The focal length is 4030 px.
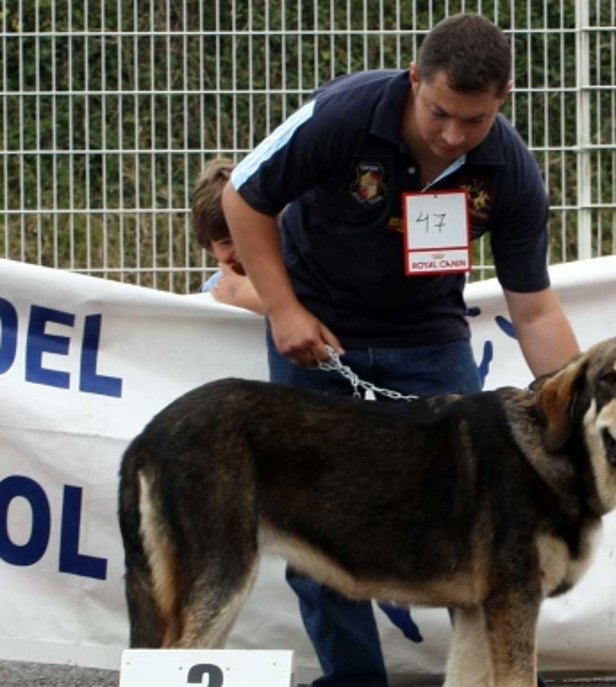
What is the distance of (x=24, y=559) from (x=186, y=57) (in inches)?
394

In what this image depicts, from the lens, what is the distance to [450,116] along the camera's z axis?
10.5 m

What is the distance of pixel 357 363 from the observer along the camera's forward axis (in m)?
11.5

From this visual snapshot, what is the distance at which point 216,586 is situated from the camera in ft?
33.5

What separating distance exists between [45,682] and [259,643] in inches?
29.3

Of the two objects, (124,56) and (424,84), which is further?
(124,56)

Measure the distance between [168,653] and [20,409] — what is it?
3.54 metres

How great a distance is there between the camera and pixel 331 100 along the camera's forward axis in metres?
11.0

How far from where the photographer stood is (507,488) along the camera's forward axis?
10569mm

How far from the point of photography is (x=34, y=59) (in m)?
22.5

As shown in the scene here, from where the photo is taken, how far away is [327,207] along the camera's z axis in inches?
443

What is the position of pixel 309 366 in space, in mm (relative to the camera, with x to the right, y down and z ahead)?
(5, 66, 11399)

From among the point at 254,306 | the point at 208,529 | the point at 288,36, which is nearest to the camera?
the point at 208,529

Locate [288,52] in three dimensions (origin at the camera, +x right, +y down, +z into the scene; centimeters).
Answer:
(-11, -166, 2294)

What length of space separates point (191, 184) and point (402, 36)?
155 centimetres

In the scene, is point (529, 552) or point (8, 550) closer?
point (529, 552)

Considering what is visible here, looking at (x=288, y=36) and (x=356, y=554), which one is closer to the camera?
(x=356, y=554)

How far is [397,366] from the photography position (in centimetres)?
1154

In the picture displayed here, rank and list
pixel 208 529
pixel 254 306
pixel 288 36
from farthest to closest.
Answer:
pixel 288 36 → pixel 254 306 → pixel 208 529

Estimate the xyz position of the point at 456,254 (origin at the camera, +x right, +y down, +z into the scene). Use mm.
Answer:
(408, -246, 11107)

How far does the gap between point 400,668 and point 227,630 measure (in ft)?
10.2

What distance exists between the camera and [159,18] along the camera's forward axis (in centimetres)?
2267

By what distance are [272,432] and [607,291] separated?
126 inches
